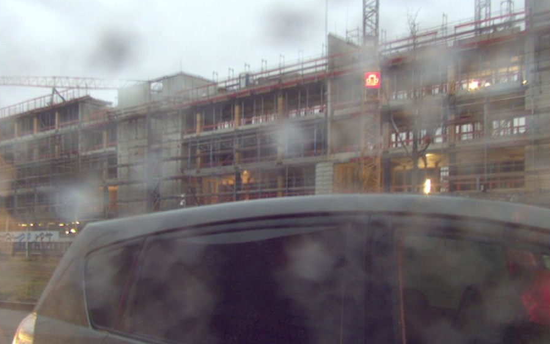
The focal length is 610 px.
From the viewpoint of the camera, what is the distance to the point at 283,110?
58.1 m

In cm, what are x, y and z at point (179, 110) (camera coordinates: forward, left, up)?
(6549, 1027, 642)

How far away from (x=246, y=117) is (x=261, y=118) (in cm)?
278

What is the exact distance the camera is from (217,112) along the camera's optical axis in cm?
6606

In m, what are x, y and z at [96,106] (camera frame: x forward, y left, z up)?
(79.37, 23.39, 8.35)

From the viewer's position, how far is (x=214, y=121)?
70151mm

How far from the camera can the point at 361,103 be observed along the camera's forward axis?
159 ft

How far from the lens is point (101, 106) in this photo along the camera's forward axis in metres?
79.1

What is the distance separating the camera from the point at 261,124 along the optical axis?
59024mm

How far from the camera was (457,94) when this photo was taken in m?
10.6

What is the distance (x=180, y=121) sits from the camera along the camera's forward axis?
66140mm

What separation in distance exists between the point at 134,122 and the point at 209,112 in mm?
10791

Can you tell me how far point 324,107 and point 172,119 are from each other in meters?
19.6

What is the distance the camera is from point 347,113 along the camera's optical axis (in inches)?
2102

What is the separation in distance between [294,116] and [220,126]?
29.9ft

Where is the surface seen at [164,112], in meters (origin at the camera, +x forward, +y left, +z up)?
(65.70, 11.91, 6.28)
